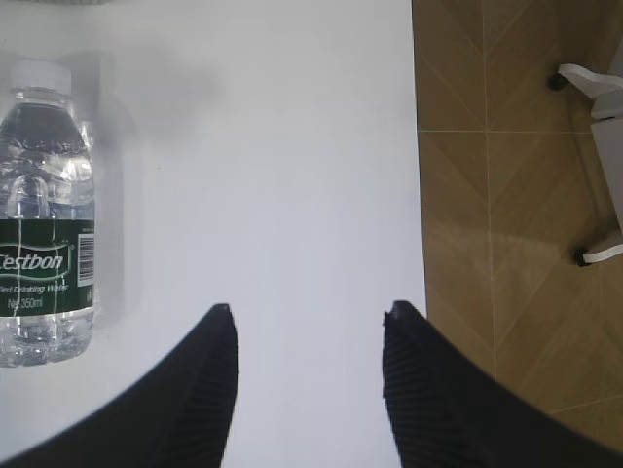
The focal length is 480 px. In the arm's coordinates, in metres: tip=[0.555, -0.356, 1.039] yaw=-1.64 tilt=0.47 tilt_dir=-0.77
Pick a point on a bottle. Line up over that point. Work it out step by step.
Bottle: at (46, 171)
Where the gripper would land: (199, 225)
Offset right in the image ≈ -0.090 m
Offset up in the image ≈ 0.040 m
Image right, in the arm's axes = (cos(yaw), sin(yaw)) = (cos(-1.64), sin(-1.64)) = (-0.069, -0.998)
Image up, in the arm's axes = (-sin(yaw), cos(yaw)) = (0.998, -0.069)
Move = offset right × image right + offset up × image up = -0.090 × (-0.069, -0.998) + 0.040 × (0.998, -0.069) = (0.046, 0.087) m
Target = tip + move = (0.555, -0.356) + (0.046, 0.087) = (0.601, -0.269) m
Distance to move = √(0.046² + 0.087²) = 0.098 m
Already lined up (within 0.02 m)? 0.098 ≥ 0.02, so no
